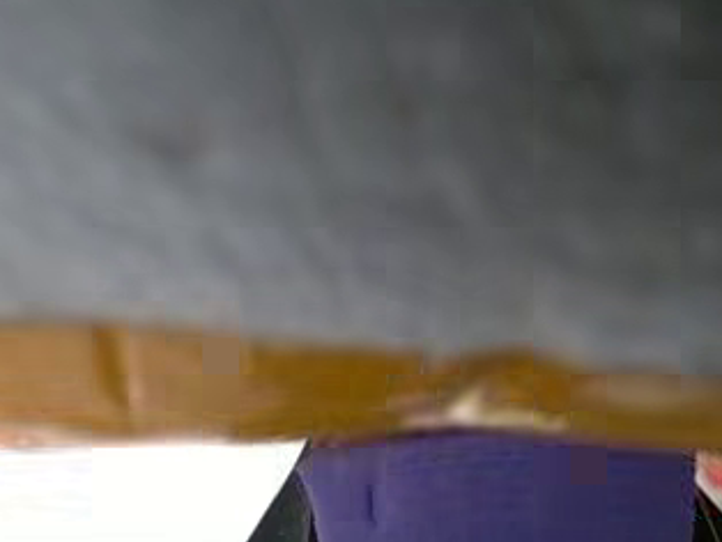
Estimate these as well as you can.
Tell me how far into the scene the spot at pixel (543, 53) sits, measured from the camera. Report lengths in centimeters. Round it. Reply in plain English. The depth of the spot at pixel (543, 53) is 5 centimeters.
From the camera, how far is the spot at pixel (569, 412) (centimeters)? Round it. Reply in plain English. The distance from the camera to the spot at pixel (569, 412) is 6 centimeters.
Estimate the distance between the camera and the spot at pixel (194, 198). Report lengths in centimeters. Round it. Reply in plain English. The spot at pixel (194, 198) appears at a camera distance of 6 centimeters.
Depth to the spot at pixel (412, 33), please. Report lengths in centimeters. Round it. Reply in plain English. From the lens, the spot at pixel (412, 33) is about 6 centimeters away.
